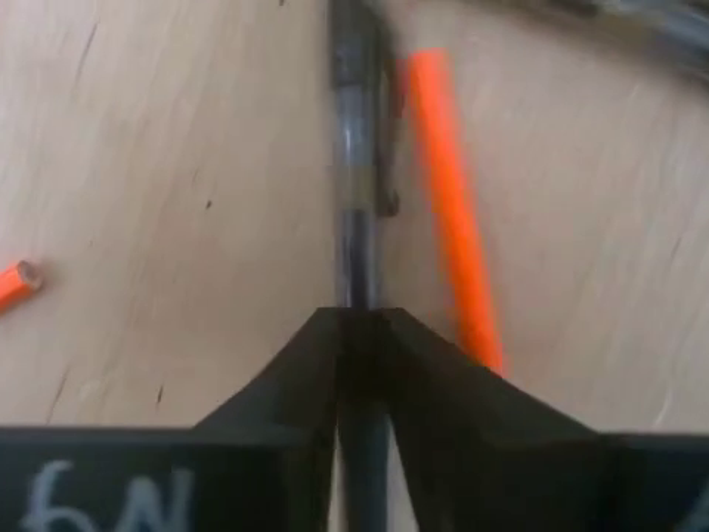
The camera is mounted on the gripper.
The z-distance from the camera to the orange pencil @ column 449, row 207 is 9.3 cm.
Between pixel column 300, row 380 and pixel column 684, row 350, the one closer to the camera is pixel column 300, row 380.
The depth of pixel column 687, row 376 is 10.2 cm.
Measured from the camera, the black pen @ column 352, row 178 is 9.3 cm away.
Straight-line distance, pixel column 300, row 380 to the black pen @ column 352, row 178: 4.0 cm.
Between pixel column 656, row 101 and the orange pencil @ column 449, row 207, the distance is 4.3 cm.
The estimated distance from pixel column 528, row 123 to pixel column 374, row 93 is 3.0 cm.
